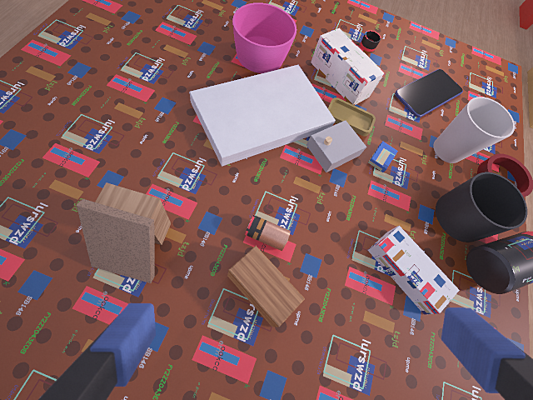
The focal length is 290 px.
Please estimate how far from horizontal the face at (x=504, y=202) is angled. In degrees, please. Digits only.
90
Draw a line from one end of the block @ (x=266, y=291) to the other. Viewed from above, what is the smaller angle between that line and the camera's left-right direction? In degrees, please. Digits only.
46
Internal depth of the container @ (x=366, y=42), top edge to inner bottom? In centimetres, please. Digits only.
2.0
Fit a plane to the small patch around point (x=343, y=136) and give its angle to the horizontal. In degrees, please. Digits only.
0
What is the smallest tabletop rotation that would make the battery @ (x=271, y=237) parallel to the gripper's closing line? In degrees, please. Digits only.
21
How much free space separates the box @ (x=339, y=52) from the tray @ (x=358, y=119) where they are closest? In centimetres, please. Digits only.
0.8
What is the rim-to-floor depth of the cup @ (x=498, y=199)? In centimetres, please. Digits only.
7.3
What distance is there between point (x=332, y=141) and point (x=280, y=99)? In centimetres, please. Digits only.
12.4
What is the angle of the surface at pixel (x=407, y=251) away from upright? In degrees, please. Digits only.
90
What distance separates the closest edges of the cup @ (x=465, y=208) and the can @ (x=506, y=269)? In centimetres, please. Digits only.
0.8
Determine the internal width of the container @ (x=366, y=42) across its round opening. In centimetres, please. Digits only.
3.4
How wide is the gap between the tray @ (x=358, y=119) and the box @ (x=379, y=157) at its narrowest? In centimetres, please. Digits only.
2.9
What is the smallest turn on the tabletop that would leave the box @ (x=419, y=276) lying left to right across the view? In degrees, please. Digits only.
51
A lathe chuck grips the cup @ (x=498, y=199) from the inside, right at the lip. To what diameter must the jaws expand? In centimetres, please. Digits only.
9.0
